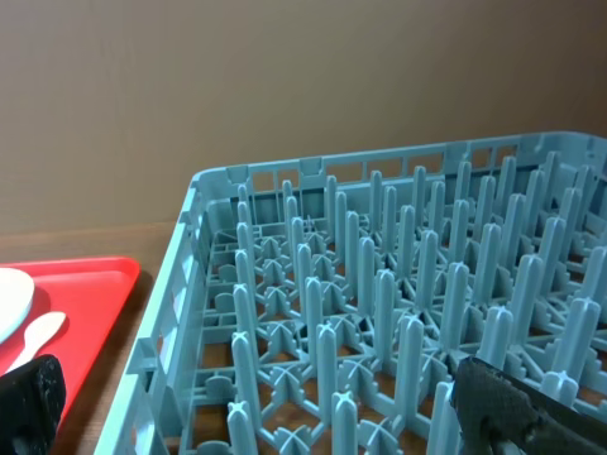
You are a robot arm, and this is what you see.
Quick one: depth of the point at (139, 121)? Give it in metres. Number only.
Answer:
0.557
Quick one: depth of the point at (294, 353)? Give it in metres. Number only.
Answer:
0.345
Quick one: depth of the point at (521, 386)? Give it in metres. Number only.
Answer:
0.080
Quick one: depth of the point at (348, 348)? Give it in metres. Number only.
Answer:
0.354
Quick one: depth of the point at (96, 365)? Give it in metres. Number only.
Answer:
0.349
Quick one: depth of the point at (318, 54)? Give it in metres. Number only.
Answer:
0.541
